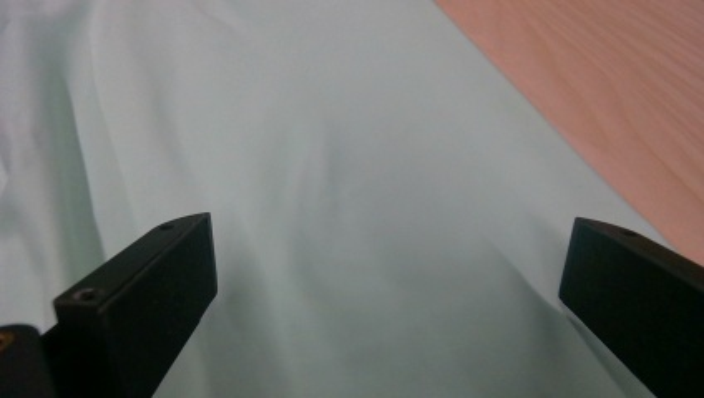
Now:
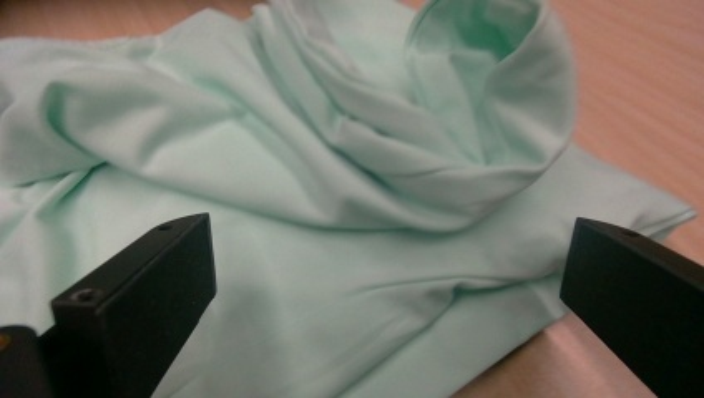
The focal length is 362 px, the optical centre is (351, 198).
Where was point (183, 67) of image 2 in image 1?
out of view
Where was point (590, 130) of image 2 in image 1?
[610, 70]
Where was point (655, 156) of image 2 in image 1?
[667, 97]
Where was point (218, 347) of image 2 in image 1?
[270, 215]
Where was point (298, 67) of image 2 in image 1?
out of view
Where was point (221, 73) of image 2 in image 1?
out of view
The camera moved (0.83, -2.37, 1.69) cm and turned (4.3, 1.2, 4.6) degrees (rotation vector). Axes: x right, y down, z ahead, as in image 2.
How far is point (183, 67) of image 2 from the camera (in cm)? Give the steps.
In image 1: out of view, so can't triangulate
Depth by eye ~ 12.3 cm
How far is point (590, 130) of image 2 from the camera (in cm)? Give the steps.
In image 1: (610, 70)
Lens distortion: small
Without the rotation = (610, 70) rotated by (-4.3, -1.2, -4.6) degrees = (583, 82)
Parallax in y = 82 - 130 = -48 px
Pixels from centre = 82 - 198 = -116 px
Depth = (focal length * move down - pixels from centre * move ahead) / parallax = (362 * (-2.37) - (-116) * 1.69) / (-48) = (-857.94 - (-196.04)) / (-48) = -661.9 / (-48) = 13.8 cm
